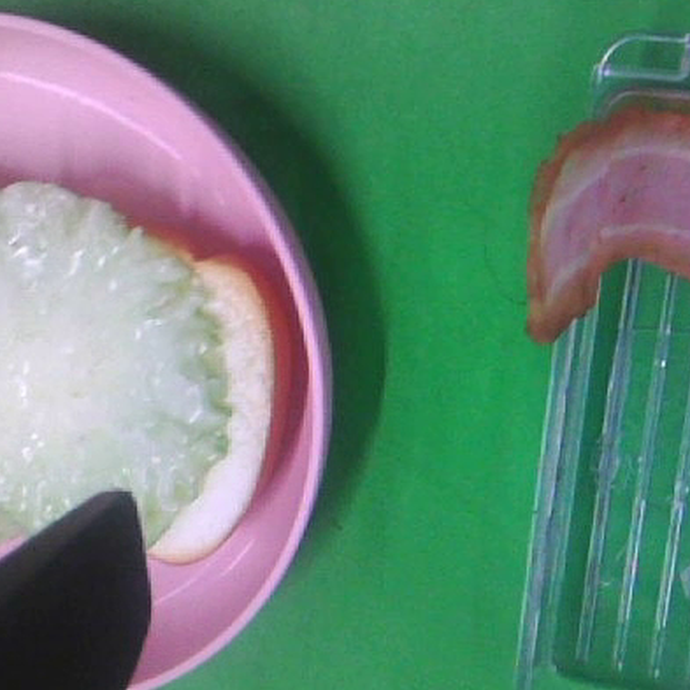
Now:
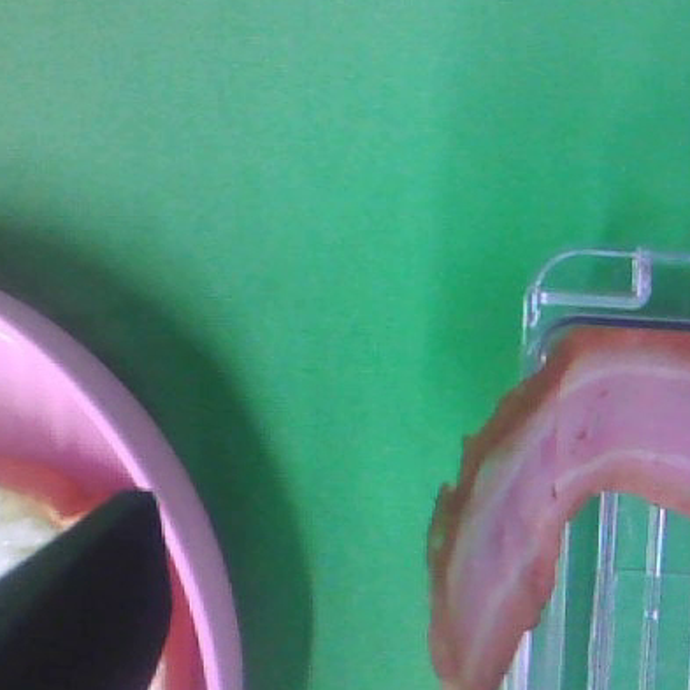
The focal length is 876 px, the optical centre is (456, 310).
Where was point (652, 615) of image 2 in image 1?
[660, 364]
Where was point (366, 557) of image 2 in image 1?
[432, 315]
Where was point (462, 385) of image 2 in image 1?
[521, 175]
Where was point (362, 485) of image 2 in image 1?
[433, 256]
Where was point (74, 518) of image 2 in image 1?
[205, 262]
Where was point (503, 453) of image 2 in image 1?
[578, 163]
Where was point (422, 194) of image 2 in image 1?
[499, 10]
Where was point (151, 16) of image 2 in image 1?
out of view
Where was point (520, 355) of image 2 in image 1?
hidden
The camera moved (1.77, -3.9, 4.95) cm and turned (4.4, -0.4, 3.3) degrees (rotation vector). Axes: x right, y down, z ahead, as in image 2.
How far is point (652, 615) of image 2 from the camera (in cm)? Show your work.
In image 1: (660, 364)
Lens distortion: small
Corrected for the turn = (660, 364) rotated by (-4.4, 0.4, -3.3) degrees = (673, 420)
Disparity in y = 420 - 615 = -195 px
Pixels from centre = 420 - 310 = 110 px
Depth = (focal length * move down - pixels from centre * move ahead) / disparity = (876 * (-3.9) - 110 * 4.95) / (-195) = (-3416.4 - 544.5) / (-195) = -3960.9 / (-195) = 20.3 cm
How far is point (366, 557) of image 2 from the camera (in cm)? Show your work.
In image 1: (432, 315)
Lens distortion: small
Corrected for the turn = (432, 315) rotated by (-4.4, 0.4, -3.3) degrees = (440, 384)
Disparity in y = 384 - 557 = -173 px
Pixels from centre = 384 - 310 = 74 px
Depth = (focal length * move down - pixels from centre * move ahead) / disparity = (876 * (-3.9) - 74 * 4.95) / (-173) = (-3416.4 - 366.3) / (-173) = -3782.7 / (-173) = 21.9 cm
